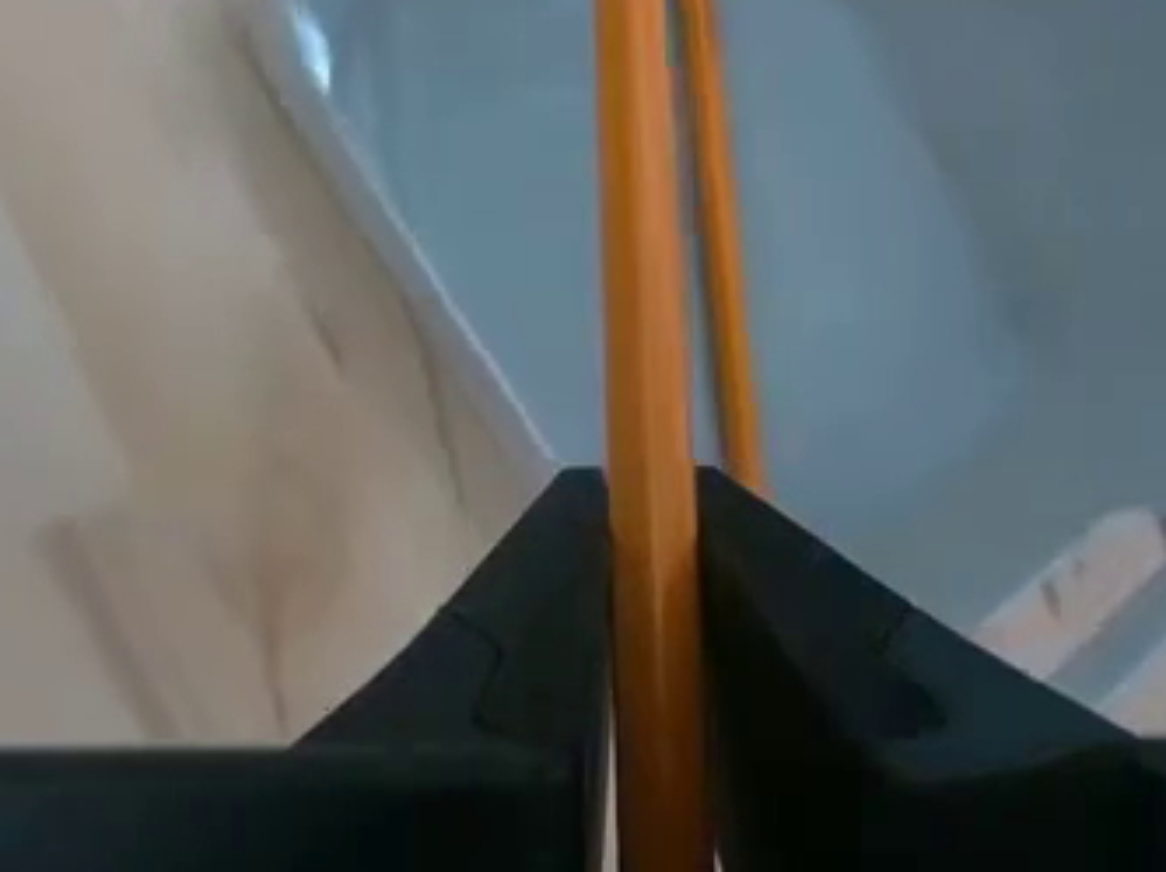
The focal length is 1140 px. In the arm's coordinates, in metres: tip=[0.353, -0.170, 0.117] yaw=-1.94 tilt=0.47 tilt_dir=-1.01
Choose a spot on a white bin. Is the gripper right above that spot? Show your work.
White bin: pixel (1059, 327)
Going straight down, the gripper lands at: (401, 405)
Error right in the picture ≈ 0.146 m
Error up in the picture ≈ 0.018 m
Picture right, in the arm's axes = (cos(yaw), sin(yaw)) = (cos(-1.94), sin(-1.94)) = (-0.361, -0.933)
Picture up, in the arm's axes = (-sin(yaw), cos(yaw)) = (0.933, -0.361)
Move = error right × picture right + error up × picture up = 0.146 × (-0.361, -0.933) + 0.018 × (0.933, -0.361) = (-0.036, -0.143) m
Goal = tip + move = (0.353, -0.170) + (-0.036, -0.143) = (0.317, -0.313) m
Length of the move = √((-0.036)² + (-0.143)²) = 0.147 m
Lined up (within 0.02 m)? 0.147 ≥ 0.02, so no
